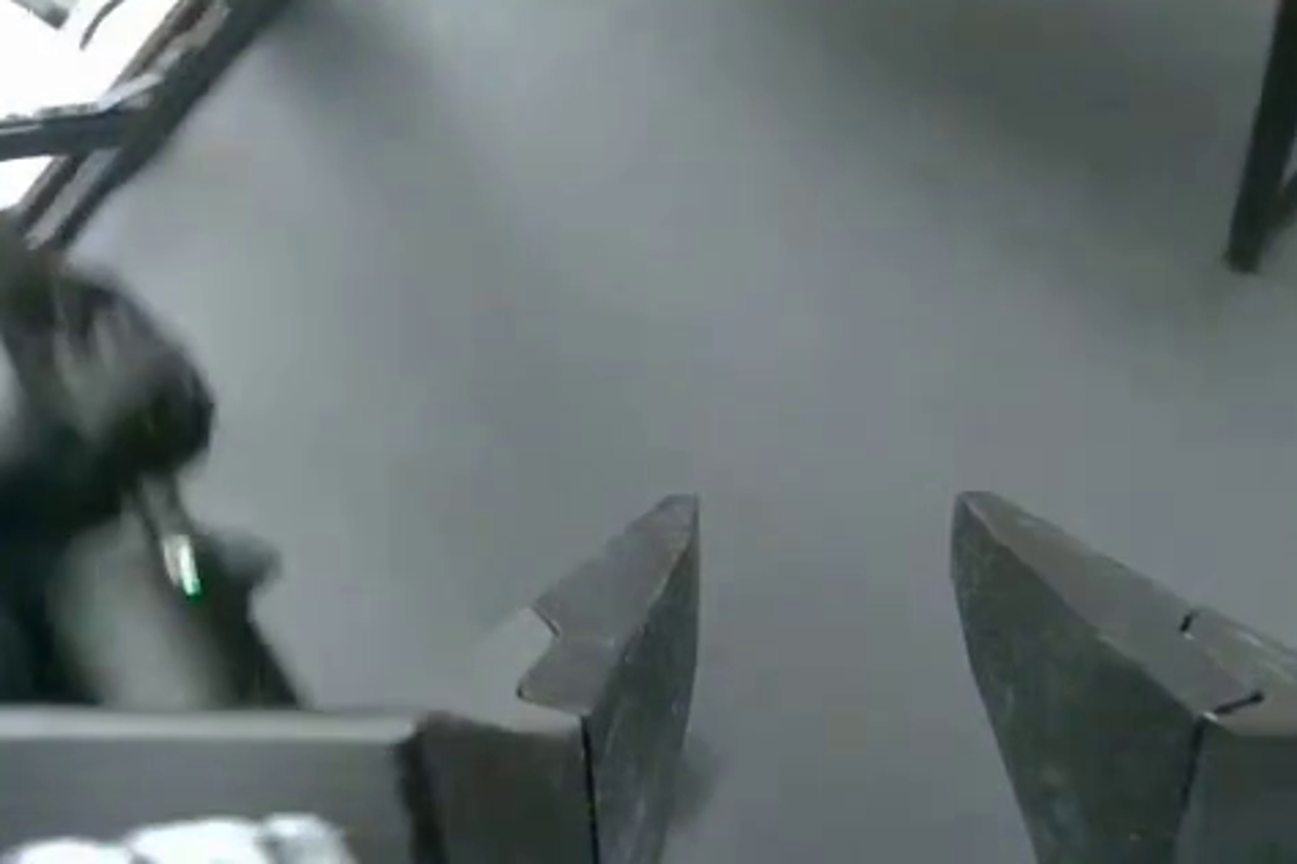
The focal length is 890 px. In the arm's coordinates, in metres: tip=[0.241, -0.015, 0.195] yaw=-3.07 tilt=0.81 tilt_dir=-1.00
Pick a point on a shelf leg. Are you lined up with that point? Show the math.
Shelf leg: pixel (1284, 69)
Going straight down, the gripper lands at: (1056, 621)
Error right in the image ~ 0.074 m
Error up in the image ~ 0.109 m
Image right, in the arm's axes = (cos(yaw), sin(yaw)) = (cos(-3.07), sin(-3.07)) = (-0.997, -0.072)
Image up, in the arm's axes = (-sin(yaw), cos(yaw)) = (0.072, -0.997)
Move = error right * image right + error up * image up = 0.074 * (-0.997, -0.072) + 0.109 * (0.072, -0.997) = (-0.066, -0.114) m
Target = tip + move = (0.241, -0.015) + (-0.066, -0.114) = (0.175, -0.129) m
Distance to move = sqrt((-0.066)**2 + (-0.114)**2) = 0.132 m
Lined up (within 0.02 m)? 0.132 >= 0.02, so no
